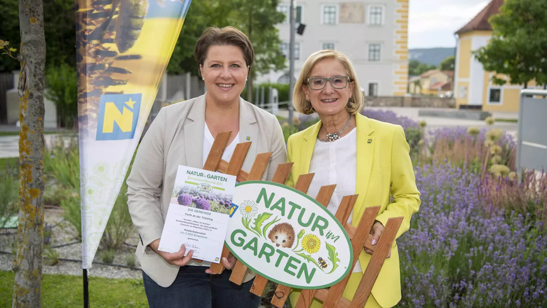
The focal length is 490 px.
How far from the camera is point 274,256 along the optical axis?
6.88ft

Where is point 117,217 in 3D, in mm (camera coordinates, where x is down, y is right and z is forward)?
(657, -1622, 5109)

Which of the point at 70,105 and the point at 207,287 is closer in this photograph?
the point at 207,287

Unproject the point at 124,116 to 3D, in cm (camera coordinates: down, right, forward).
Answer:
(-21, -84, 278)

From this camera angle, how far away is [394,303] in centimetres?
220

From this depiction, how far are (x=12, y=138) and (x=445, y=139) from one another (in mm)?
8064

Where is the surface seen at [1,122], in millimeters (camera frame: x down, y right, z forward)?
(-660, -5787, 10453)

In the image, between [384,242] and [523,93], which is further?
[523,93]

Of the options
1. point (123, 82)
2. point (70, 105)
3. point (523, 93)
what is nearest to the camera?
point (123, 82)

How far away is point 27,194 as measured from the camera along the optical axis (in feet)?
9.13

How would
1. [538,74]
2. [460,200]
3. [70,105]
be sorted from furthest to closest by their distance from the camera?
1. [538,74]
2. [70,105]
3. [460,200]

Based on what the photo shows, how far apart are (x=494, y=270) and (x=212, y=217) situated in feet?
7.84

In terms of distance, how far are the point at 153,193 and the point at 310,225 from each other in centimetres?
73

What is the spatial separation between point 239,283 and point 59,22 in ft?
12.2

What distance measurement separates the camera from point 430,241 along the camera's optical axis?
11.8ft

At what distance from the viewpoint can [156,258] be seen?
2.21 metres

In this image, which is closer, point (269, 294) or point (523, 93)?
point (269, 294)

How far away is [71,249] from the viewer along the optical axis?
16.0 ft

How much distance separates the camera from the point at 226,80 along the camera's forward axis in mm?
2197

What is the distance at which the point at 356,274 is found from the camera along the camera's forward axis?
86.6 inches

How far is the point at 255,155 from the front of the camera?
228 centimetres

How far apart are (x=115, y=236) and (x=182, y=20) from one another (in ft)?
8.85

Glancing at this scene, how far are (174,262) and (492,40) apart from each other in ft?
93.1
